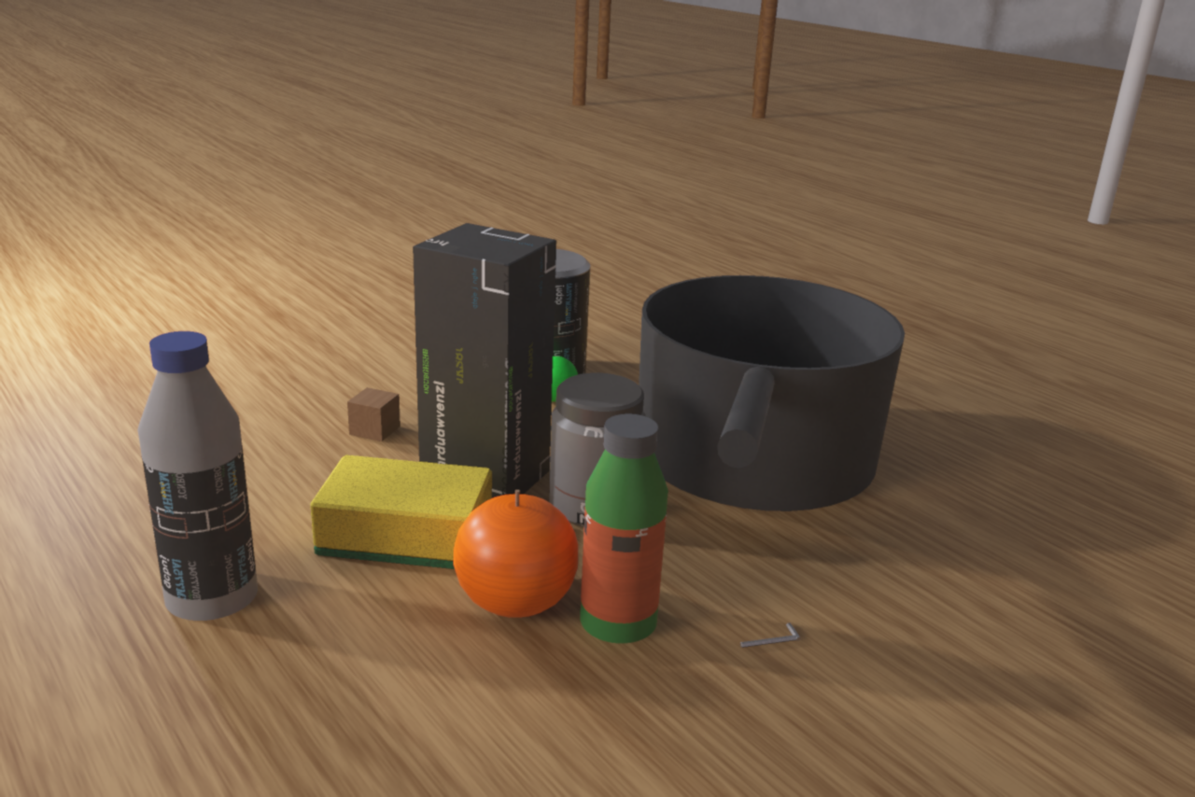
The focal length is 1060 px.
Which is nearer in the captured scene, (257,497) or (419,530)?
(419,530)

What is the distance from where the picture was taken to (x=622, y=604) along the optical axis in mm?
621

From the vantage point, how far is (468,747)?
551mm

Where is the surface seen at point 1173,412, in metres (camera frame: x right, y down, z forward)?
(0.526, 0.012, 0.971)

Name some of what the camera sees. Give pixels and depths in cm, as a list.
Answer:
- bottle (196, 483): 59.7 cm
- block (373, 413): 84.1 cm

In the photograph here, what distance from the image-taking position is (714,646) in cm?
63.5

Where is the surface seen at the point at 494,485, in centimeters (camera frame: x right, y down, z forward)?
(-7.4, 6.2, 75.8)

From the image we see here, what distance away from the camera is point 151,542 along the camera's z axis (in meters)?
0.707

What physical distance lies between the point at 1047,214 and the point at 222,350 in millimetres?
1215

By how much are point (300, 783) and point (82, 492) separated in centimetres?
34.6

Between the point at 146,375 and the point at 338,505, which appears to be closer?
the point at 338,505

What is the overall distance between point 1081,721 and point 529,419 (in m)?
0.398

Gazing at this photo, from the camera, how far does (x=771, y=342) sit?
3.043 feet

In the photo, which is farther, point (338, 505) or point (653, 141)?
point (653, 141)

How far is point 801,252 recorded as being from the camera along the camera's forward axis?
1.367m

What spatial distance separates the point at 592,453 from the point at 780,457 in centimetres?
14.2

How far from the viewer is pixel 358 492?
2.295 feet

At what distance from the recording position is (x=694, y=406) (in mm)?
766
